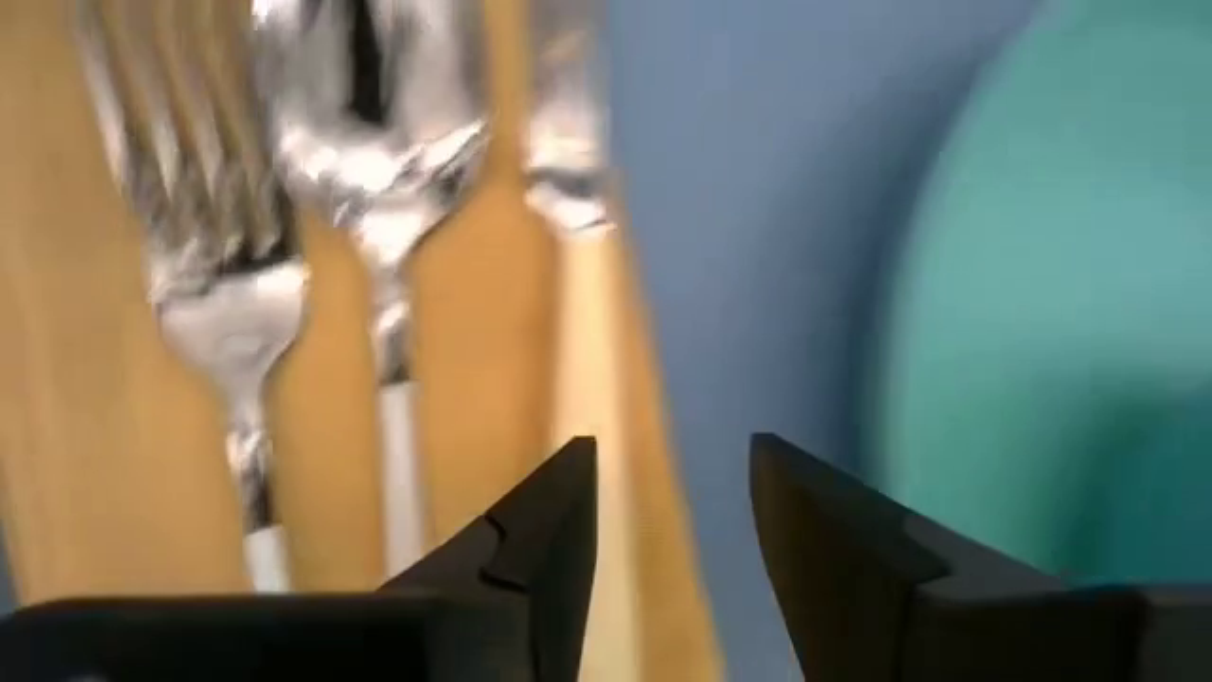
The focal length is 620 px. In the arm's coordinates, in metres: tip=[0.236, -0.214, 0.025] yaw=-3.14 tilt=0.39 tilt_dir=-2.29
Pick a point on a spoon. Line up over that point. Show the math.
Spoon: pixel (370, 171)
Spot straight below the gripper: (614, 419)
Error right in the picture ~ -0.054 m
Error up in the picture ~ 0.057 m
Picture right, in the arm's axes = (cos(yaw), sin(yaw)) = (cos(-3.14), sin(-3.14)) = (-1.000, -0.002)
Picture up, in the arm's axes = (-sin(yaw), cos(yaw)) = (0.002, -1.000)
Move = error right * picture right + error up * picture up = -0.054 * (-1.000, -0.002) + 0.057 * (0.002, -1.000) = (0.054, -0.057) m
Goal = tip + move = (0.236, -0.214) + (0.054, -0.057) = (0.290, -0.271) m
Distance to move = sqrt(0.054**2 + (-0.057)**2) = 0.079 m
Already lined up (within 0.02 m)? 0.079 >= 0.02, so no
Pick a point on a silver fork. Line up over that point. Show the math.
Silver fork: pixel (216, 285)
Spot straight below the gripper: (614, 419)
Error right in the picture ~ -0.086 m
Error up in the picture ~ 0.032 m
Picture right, in the arm's axes = (cos(yaw), sin(yaw)) = (cos(-3.14), sin(-3.14)) = (-1.000, -0.002)
Picture up, in the arm's axes = (-sin(yaw), cos(yaw)) = (0.002, -1.000)
Move = error right * picture right + error up * picture up = -0.086 * (-1.000, -0.002) + 0.032 * (0.002, -1.000) = (0.086, -0.032) m
Goal = tip + move = (0.236, -0.214) + (0.086, -0.032) = (0.322, -0.246) m
Distance to move = sqrt(0.086**2 + (-0.032)**2) = 0.092 m
Already lined up (within 0.02 m)? 0.092 >= 0.02, so no
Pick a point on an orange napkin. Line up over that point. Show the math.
Orange napkin: pixel (95, 285)
Spot straight below the gripper: (614, 419)
Error right in the picture ~ -0.109 m
Error up in the picture ~ 0.032 m
Picture right, in the arm's axes = (cos(yaw), sin(yaw)) = (cos(-3.14), sin(-3.14)) = (-1.000, -0.002)
Picture up, in the arm's axes = (-sin(yaw), cos(yaw)) = (0.002, -1.000)
Move = error right * picture right + error up * picture up = -0.109 * (-1.000, -0.002) + 0.032 * (0.002, -1.000) = (0.109, -0.032) m
Goal = tip + move = (0.236, -0.214) + (0.109, -0.032) = (0.345, -0.246) m
Distance to move = sqrt(0.109**2 + (-0.032)**2) = 0.114 m
Already lined up (within 0.02 m)? 0.114 >= 0.02, so no
